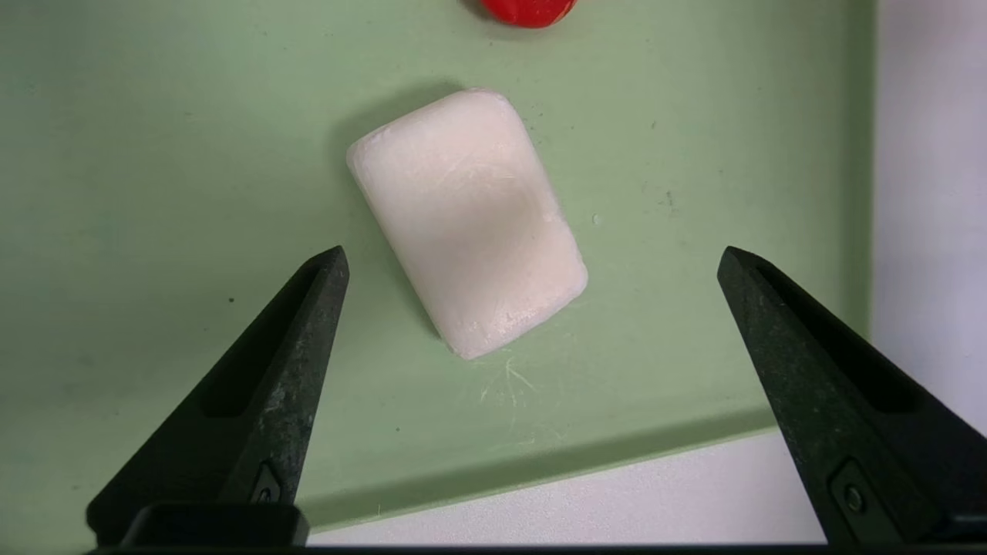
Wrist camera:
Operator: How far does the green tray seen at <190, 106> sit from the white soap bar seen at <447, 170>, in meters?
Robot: About 0.092 meters.
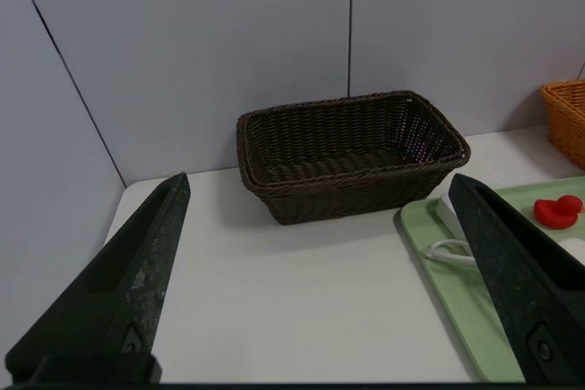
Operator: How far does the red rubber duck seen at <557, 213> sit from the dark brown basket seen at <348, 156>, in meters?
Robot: About 0.304 meters.
